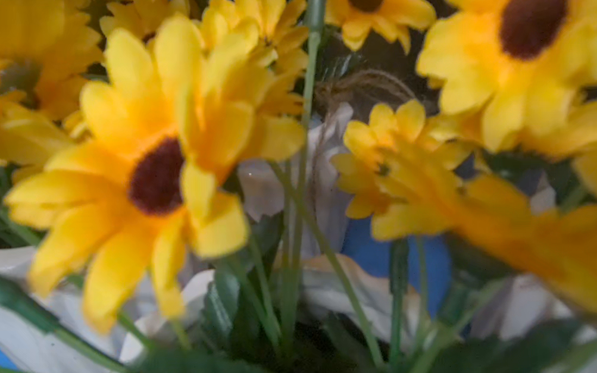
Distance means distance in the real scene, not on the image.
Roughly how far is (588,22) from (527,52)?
1.1cm

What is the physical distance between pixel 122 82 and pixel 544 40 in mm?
87

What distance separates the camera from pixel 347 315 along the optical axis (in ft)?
0.32

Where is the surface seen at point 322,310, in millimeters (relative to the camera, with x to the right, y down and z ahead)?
(6, 29, 97)

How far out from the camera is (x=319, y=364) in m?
0.09

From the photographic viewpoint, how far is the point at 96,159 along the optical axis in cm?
7.6

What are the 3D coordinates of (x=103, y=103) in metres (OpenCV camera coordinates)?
(-0.037, -0.014, 0.079)

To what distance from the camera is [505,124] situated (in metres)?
0.09

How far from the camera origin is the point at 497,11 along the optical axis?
92 mm

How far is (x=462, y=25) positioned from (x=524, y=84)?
0.063ft

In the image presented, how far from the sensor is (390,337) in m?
0.09

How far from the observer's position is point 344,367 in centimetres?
8.5

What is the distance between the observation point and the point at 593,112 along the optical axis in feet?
0.26

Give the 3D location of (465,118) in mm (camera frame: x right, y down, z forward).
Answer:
(41, -15, 98)

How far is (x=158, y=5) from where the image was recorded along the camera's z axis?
144 millimetres

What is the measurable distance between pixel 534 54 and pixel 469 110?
0.02m
